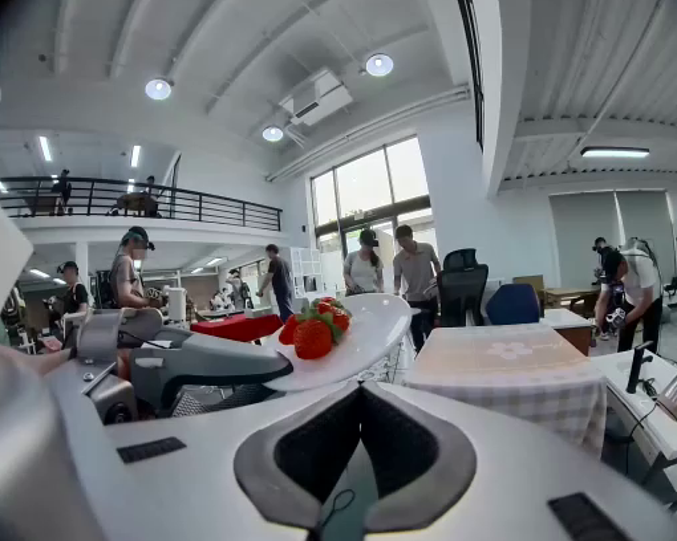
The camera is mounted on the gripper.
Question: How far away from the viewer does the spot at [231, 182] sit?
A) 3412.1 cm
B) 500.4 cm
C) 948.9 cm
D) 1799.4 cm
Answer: B)

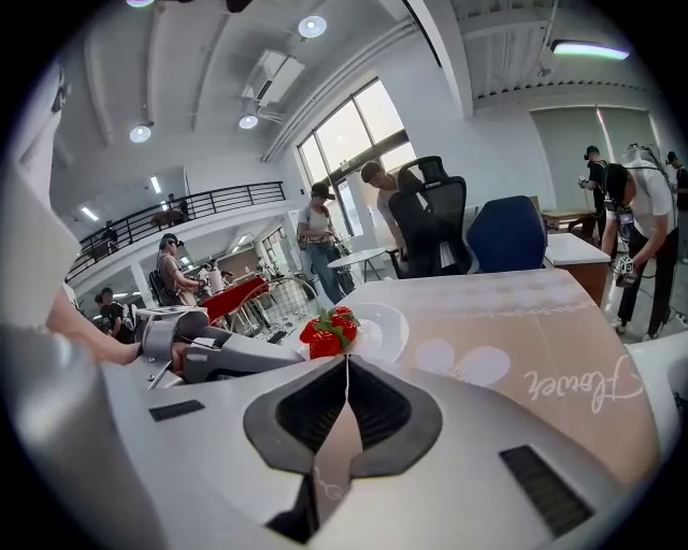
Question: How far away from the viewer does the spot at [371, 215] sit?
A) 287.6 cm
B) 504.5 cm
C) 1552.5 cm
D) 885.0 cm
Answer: A)

